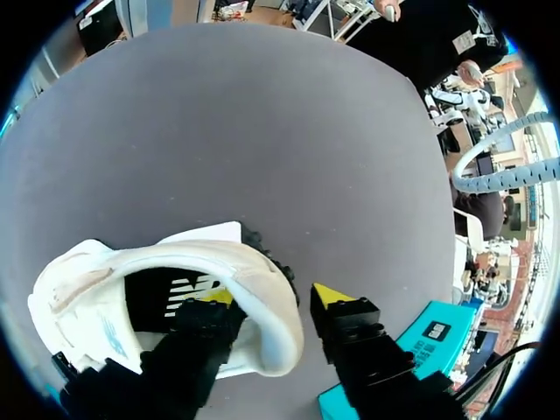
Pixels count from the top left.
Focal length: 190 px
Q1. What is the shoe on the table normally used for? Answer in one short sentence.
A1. It is worn on the foot to protect and cushion it.

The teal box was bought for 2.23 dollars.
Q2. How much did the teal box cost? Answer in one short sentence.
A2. The teal box cost 2.23 dollars.

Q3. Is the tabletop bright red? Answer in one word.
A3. No

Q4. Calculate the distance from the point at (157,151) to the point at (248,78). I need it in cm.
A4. Measured point to point, the point at (157,151) and the point at (248,78) are 13.9 centimetres apart.

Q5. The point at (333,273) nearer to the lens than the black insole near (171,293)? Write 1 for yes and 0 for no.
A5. 0

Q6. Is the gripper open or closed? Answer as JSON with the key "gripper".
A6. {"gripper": "open"}

